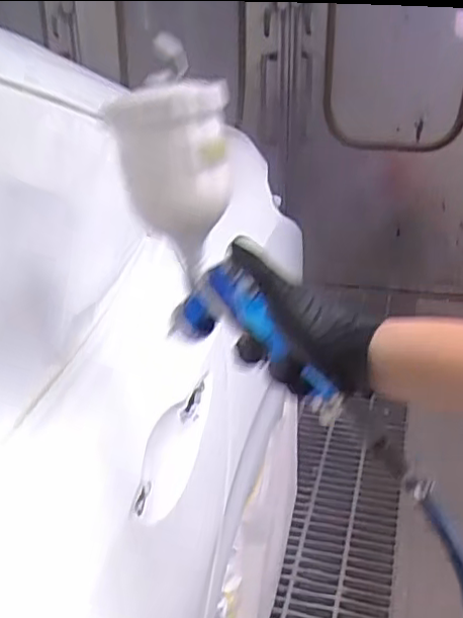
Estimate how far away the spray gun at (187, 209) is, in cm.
58.4
